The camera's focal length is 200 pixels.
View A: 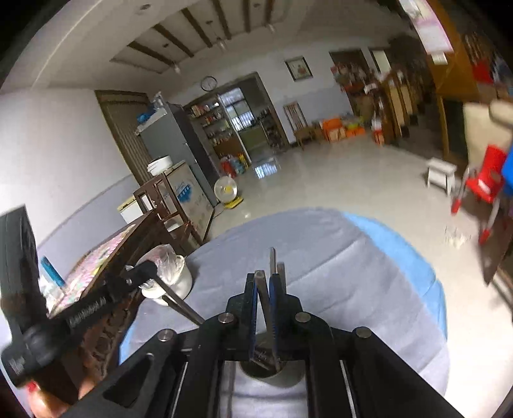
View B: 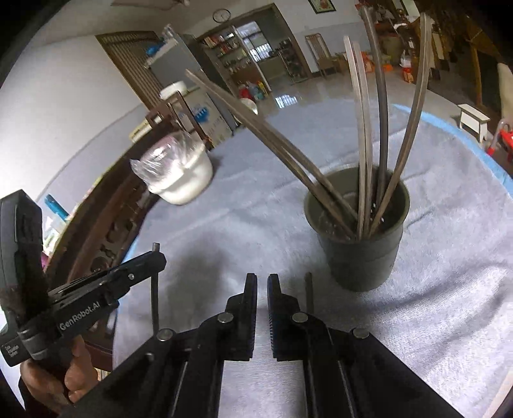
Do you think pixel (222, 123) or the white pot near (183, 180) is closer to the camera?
The white pot near (183, 180).

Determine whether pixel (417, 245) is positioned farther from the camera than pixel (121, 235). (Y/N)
N.

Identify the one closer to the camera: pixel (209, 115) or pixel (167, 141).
Pixel (167, 141).

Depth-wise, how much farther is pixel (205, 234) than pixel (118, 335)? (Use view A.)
Approx. 1.85 m.

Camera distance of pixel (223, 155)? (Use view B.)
Approx. 0.56 m.

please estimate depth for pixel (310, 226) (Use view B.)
Approx. 0.26 m.

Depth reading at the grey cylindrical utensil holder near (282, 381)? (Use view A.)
Approx. 0.23 m.

